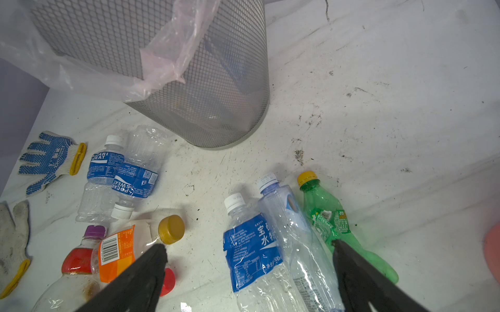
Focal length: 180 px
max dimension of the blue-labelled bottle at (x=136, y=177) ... 18.5 cm
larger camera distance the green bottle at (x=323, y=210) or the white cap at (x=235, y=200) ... The white cap
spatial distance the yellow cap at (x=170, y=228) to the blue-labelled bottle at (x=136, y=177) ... 10.9 cm
